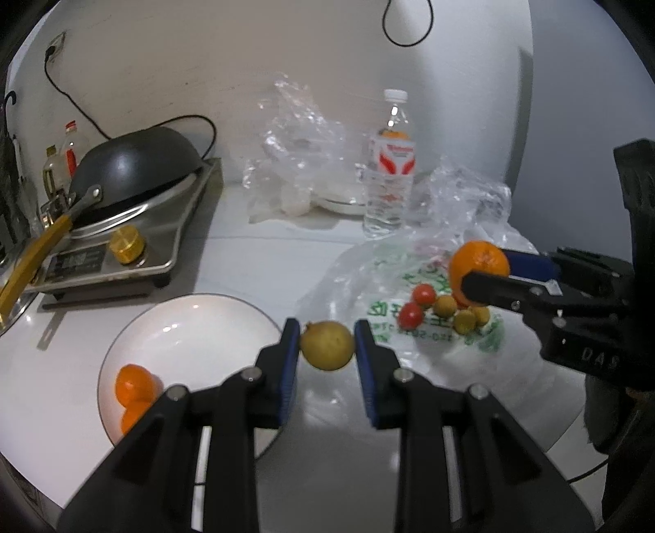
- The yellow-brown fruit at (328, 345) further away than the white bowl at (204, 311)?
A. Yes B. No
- B. No
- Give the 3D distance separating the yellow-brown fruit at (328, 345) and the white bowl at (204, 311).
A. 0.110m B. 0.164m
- B. 0.164m
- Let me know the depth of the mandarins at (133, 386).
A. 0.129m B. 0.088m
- A. 0.129m
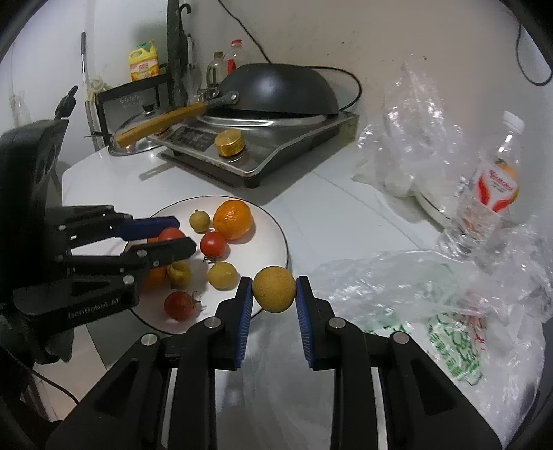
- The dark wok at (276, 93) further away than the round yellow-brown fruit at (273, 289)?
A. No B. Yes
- B. Yes
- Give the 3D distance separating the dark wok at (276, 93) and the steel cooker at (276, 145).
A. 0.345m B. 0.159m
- B. 0.159m
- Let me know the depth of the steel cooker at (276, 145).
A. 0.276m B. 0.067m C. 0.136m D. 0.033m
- A. 0.276m
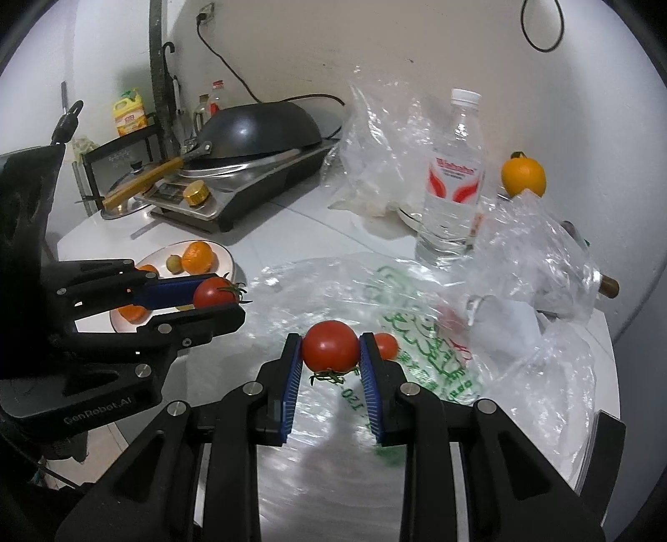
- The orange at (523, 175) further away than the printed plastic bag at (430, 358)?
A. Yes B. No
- A. Yes
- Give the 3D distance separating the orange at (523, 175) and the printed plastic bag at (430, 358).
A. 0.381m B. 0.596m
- A. 0.381m
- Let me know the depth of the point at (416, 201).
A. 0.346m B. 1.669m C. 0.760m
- A. 0.346m
